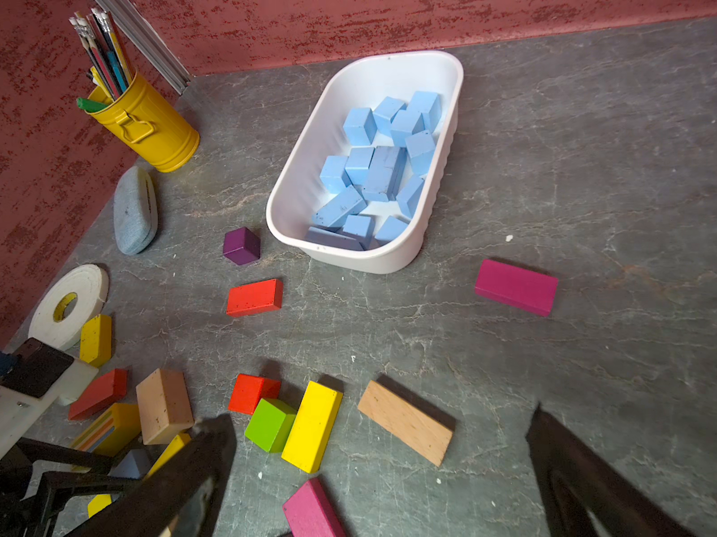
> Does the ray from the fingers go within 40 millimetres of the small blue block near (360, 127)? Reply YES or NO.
NO
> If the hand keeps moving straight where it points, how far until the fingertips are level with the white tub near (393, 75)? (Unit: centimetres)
Approx. 36.1 centimetres
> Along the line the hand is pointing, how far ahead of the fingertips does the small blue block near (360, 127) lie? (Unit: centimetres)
Approx. 33.8 centimetres
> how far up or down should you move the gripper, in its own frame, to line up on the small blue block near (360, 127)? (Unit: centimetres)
Up 6.1 centimetres
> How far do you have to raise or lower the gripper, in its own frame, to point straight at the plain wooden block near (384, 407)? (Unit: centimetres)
Down 11.9 centimetres
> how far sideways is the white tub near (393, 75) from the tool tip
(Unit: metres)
Right 0.016 metres
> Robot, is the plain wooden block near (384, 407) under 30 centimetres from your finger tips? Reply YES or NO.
YES
